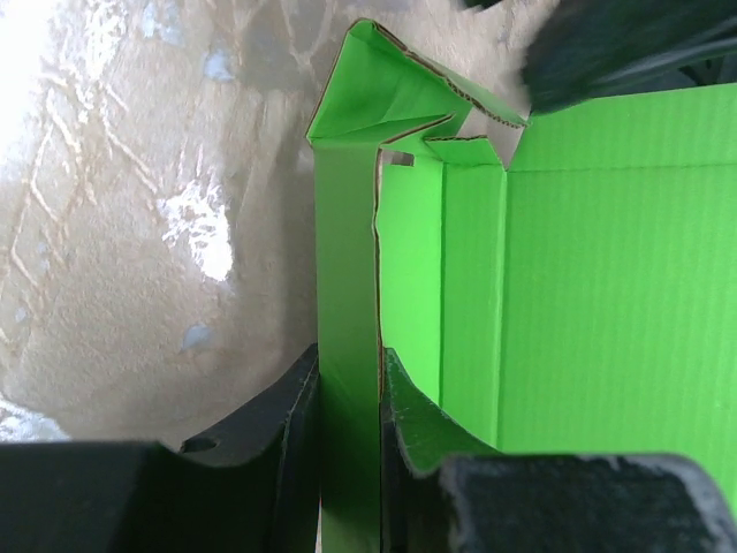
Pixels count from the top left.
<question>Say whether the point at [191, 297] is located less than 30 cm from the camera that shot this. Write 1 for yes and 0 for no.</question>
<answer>1</answer>
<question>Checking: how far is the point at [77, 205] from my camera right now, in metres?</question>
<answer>Approx. 0.110 m</answer>
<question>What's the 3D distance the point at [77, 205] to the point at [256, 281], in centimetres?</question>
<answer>Approx. 5.0 cm</answer>
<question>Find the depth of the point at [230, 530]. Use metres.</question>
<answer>Approx. 0.051 m</answer>
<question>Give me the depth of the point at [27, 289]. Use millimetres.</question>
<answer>Approx. 107 mm</answer>
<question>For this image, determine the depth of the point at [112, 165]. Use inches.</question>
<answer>Approx. 4.4 in</answer>
